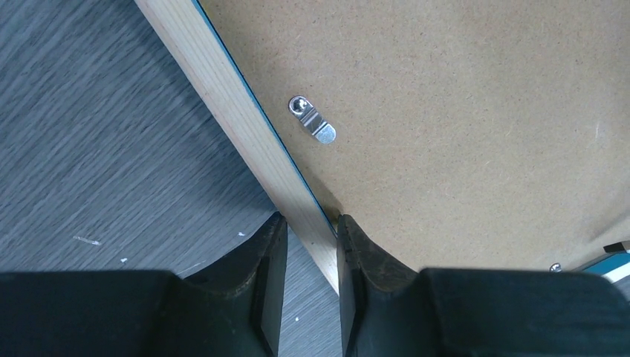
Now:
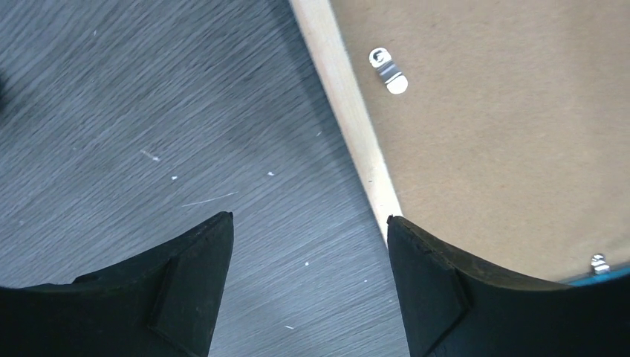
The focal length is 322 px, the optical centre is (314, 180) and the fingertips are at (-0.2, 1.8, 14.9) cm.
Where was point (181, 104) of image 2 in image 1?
[117, 175]
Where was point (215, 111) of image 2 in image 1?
[162, 176]
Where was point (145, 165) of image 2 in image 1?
[84, 252]
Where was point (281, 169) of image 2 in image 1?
[252, 227]
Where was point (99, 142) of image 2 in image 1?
[13, 237]
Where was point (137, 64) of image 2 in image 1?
[49, 137]
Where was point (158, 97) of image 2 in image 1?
[85, 171]
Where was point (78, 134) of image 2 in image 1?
out of view
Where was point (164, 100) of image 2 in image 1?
[94, 174]
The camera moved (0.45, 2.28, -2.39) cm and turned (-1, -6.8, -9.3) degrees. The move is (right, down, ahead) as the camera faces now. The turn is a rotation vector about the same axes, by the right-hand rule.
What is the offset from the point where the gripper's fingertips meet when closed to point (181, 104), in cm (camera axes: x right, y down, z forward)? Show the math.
In image 1: (117, 175)
Lens distortion: small
Without the rotation = (117, 175) rotated by (1, 6.8, 9.3) degrees = (169, 143)
Shift in y = 143 - 104 = 39 px
Pixels from centre = 143 - 180 = -37 px
Depth = (focal length * move down - pixels from centre * move ahead) / shift = (322 * 2.28 - (-37) * (-2.39)) / 39 = (734.16 - 88.43) / 39 = 645.73 / 39 = 16.6 cm
Right of the camera = (x - centre x) * depth / focal length = (181 - 314) * 16.6 / 322 = -6.9 cm
Down from the camera = (y - centre y) * depth / focal length = (104 - 180) * 16.6 / 322 = -3.9 cm
From the fingertips = (right, down, depth) - fingertips = (-6.9, -3.9, 16.6) - (-0.2, 1.8, 14.9) = (-6.7, -5.7, 1.7) cm
Between the fingers? no
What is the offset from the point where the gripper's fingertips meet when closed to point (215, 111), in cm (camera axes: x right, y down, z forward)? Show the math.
In image 1: (162, 176)
Lens distortion: small
Without the rotation = (162, 176) rotated by (1, 6.8, 9.3) degrees = (209, 150)
Shift in y = 150 - 111 = 39 px
Pixels from centre = 150 - 180 = -30 px
Depth = (focal length * move down - pixels from centre * move ahead) / shift = (322 * 2.28 - (-30) * (-2.39)) / 39 = (734.16 - 71.7) / 39 = 662.46 / 39 = 17.0 cm
Right of the camera = (x - centre x) * depth / focal length = (215 - 314) * 17.0 / 322 = -5.2 cm
Down from the camera = (y - centre y) * depth / focal length = (111 - 180) * 17.0 / 322 = -3.6 cm
From the fingertips = (right, down, depth) - fingertips = (-5.2, -3.6, 17.0) - (-0.2, 1.8, 14.9) = (-5.0, -5.4, 2.1) cm
Between the fingers? no
